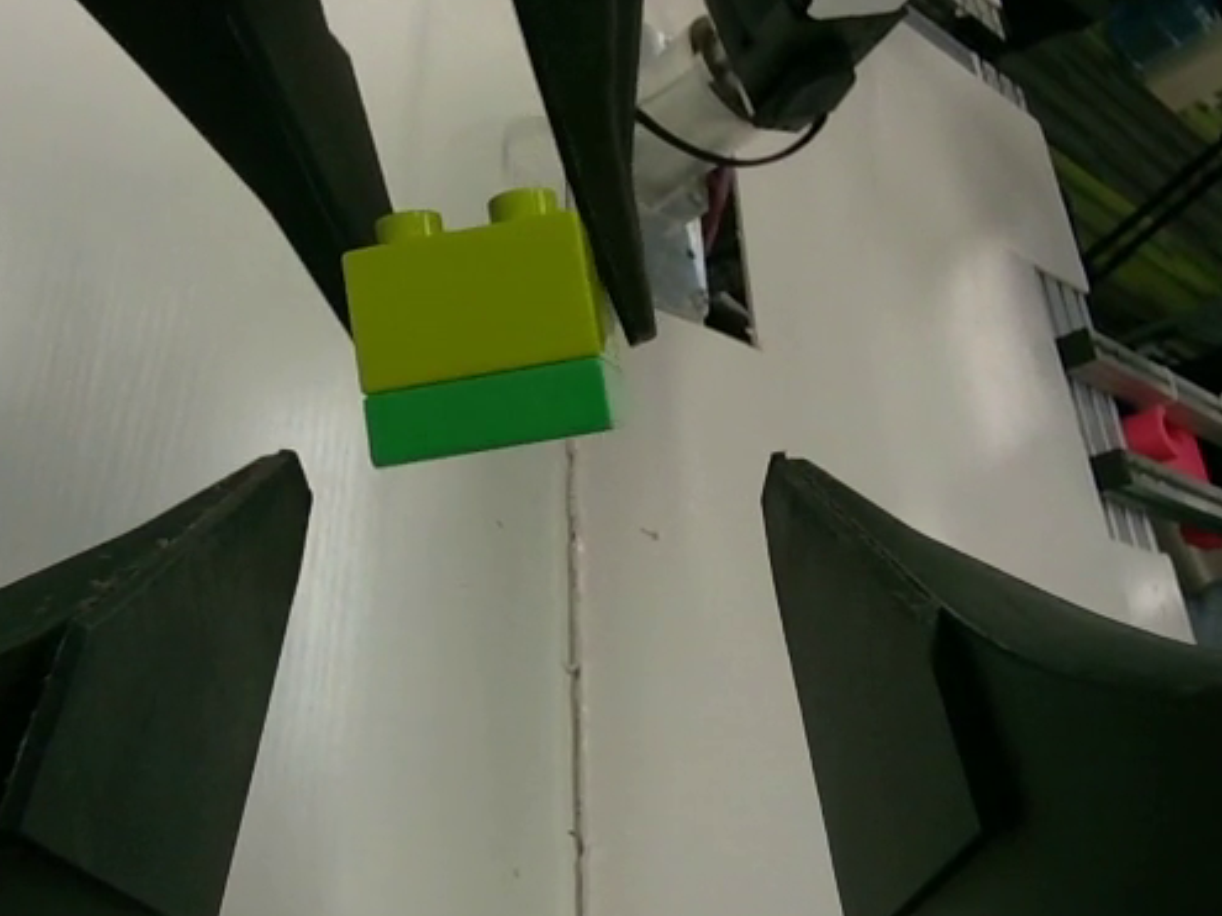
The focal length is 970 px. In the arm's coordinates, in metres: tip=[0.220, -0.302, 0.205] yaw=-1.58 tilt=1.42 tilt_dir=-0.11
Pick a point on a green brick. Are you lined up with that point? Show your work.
Green brick: pixel (561, 398)
Where the gripper would land if it went straight down: (530, 481)
Error right in the image ≈ -0.012 m (measured in the arm's xy plane; from this camera angle, the point appears right of the landing spot)
Error up in the image ≈ -0.001 m
Image right, in the arm's axes = (cos(yaw), sin(yaw)) = (cos(-1.58), sin(-1.58)) = (-0.009, -1.000)
Image up, in the arm's axes = (-sin(yaw), cos(yaw)) = (1.000, -0.009)
Move = error right × image right + error up × image up = -0.012 × (-0.009, -1.000) + (-0.001) × (1.000, -0.009) = (-0.001, 0.012) m
New position = tip + move = (0.220, -0.302) + (-0.001, 0.012) = (0.219, -0.290) m
Distance to move = √((-0.001)² + 0.012²) = 0.012 m
Lined up (within 0.02 m)? 0.012 < 0.02, so yes
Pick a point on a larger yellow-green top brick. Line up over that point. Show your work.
Larger yellow-green top brick: pixel (497, 297)
Where the gripper would land if it went straight down: (530, 481)
Error right in the image ≈ -0.022 m
Error up in the image ≈ 0.011 m
Image right, in the arm's axes = (cos(yaw), sin(yaw)) = (cos(-1.58), sin(-1.58)) = (-0.009, -1.000)
Image up, in the arm's axes = (-sin(yaw), cos(yaw)) = (1.000, -0.009)
Move = error right × image right + error up × image up = -0.022 × (-0.009, -1.000) + 0.011 × (1.000, -0.009) = (0.011, 0.022) m
New position = tip + move = (0.220, -0.302) + (0.011, 0.022) = (0.231, -0.280) m
Distance to move = √(0.011² + 0.022²) = 0.025 m
Already lined up (within 0.02 m)? 0.025 ≥ 0.02, so no
